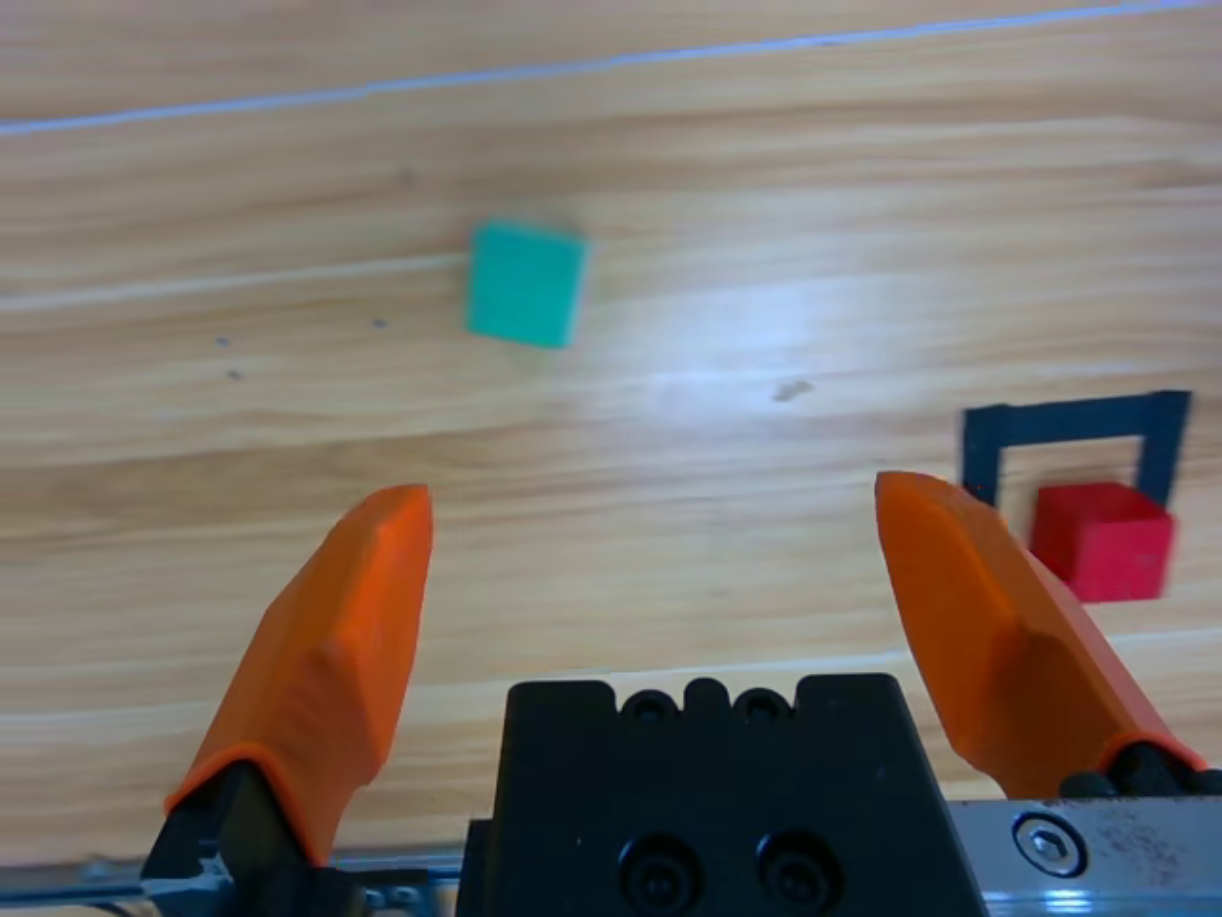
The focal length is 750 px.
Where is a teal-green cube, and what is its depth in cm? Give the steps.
Position in the image: (526, 285)
Edges: (468, 276), (581, 292)
Apparent size = √((581 - 468)² + (292 - 276)²) = 114 px
True size ≈ 4.2 cm
Distance from the camera = focal length × true size / apparent size = 750 × 4.2 / 114 = 27.6 cm
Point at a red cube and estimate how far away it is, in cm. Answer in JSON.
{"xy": [1102, 541], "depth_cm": 31.6}
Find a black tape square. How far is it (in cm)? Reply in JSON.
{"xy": [1074, 423], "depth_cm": 33.9}
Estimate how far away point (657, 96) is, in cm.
29.2
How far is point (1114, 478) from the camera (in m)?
0.349
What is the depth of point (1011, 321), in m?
0.322
